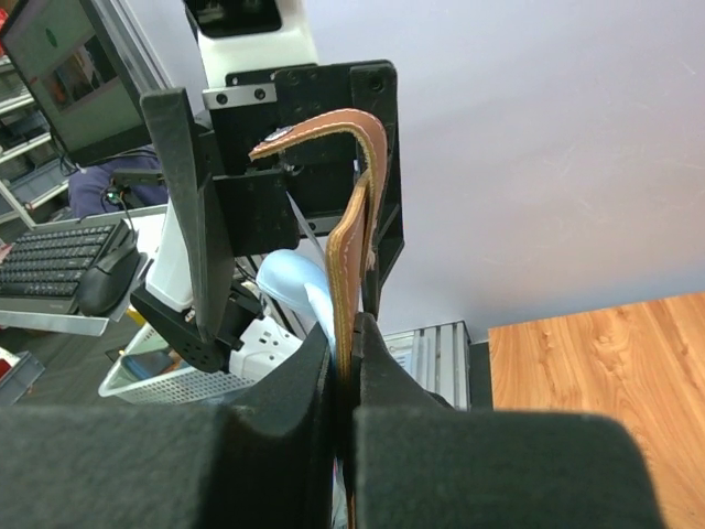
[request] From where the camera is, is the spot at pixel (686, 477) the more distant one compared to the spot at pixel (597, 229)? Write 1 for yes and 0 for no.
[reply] 0
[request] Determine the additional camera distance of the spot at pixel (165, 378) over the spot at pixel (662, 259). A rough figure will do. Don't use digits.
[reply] seventeen centimetres
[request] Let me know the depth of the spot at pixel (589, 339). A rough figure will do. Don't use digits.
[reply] sixty-nine centimetres
